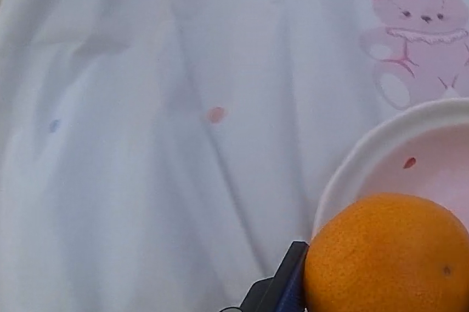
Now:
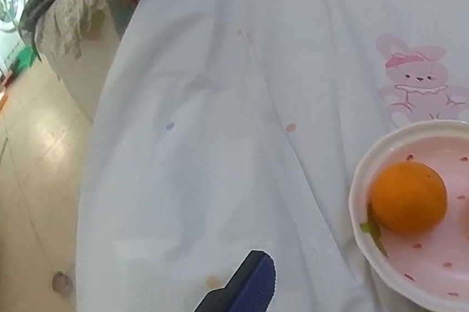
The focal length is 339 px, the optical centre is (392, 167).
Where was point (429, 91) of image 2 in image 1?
[440, 40]
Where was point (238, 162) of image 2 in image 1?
[133, 190]
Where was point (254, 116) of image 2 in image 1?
[158, 99]
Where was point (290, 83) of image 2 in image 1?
[219, 30]
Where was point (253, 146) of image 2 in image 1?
[154, 158]
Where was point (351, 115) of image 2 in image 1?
[314, 83]
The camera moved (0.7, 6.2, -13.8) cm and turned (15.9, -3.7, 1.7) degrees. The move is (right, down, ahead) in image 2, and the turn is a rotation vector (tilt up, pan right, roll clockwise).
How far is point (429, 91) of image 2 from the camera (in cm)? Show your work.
Same point in image 1: (440, 40)
Lens distortion: too large to triangulate
Estimated depth: about 39.3 cm
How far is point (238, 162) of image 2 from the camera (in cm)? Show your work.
Same point in image 1: (133, 190)
Lens distortion: too large to triangulate
Estimated depth: about 28.4 cm
